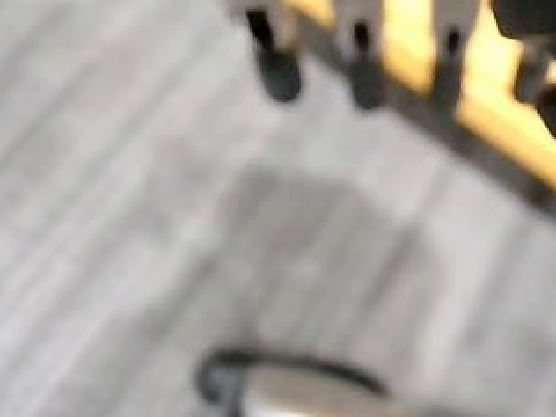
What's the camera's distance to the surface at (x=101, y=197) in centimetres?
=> about 56.6 centimetres
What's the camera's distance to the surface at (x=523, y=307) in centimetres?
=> about 56.2 centimetres
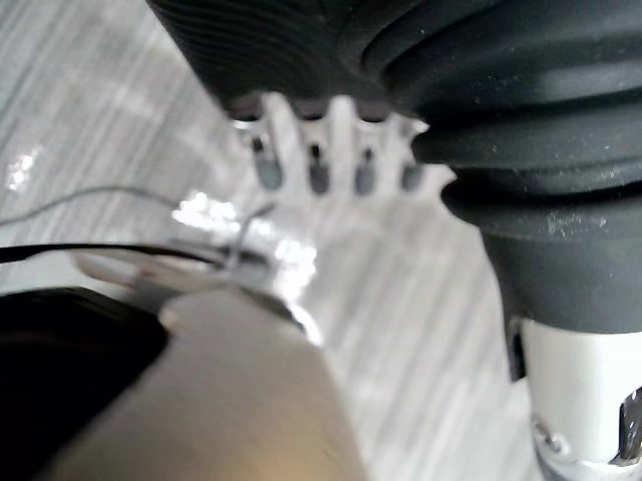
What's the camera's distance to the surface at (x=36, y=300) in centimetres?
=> about 23.9 centimetres
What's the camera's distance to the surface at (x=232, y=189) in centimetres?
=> about 54.9 centimetres
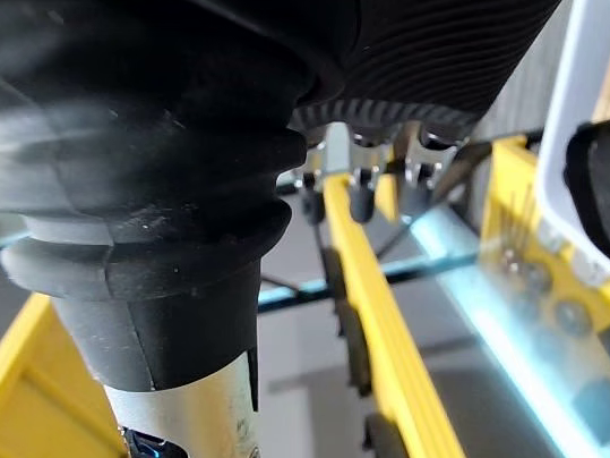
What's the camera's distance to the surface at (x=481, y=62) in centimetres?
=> about 8.6 centimetres
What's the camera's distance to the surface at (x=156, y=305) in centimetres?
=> about 6.6 centimetres
